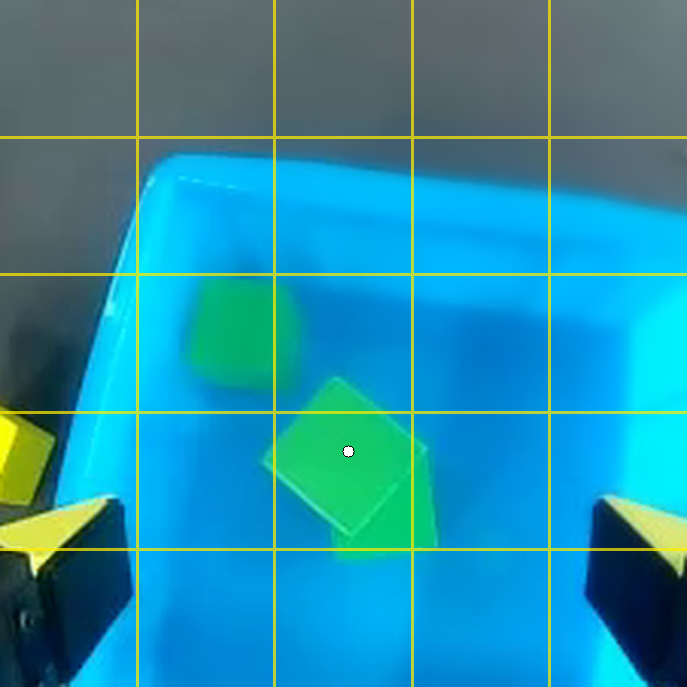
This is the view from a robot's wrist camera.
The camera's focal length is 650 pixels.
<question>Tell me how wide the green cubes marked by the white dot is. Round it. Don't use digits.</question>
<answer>three centimetres</answer>
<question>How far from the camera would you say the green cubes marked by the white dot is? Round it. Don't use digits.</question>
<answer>fifteen centimetres</answer>
